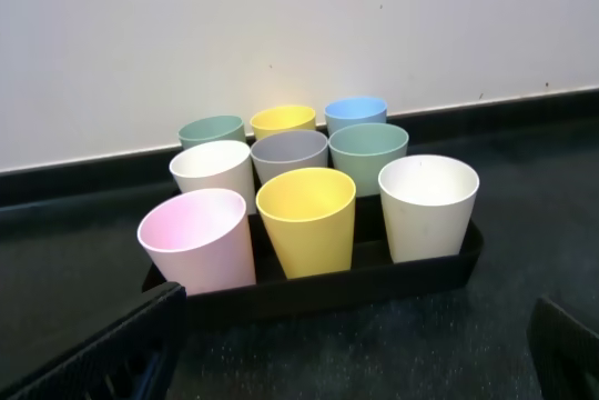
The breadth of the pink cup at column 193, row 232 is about 7 cm.
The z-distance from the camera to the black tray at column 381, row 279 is 28 cm.
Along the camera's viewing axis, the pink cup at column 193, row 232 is 29 cm out.
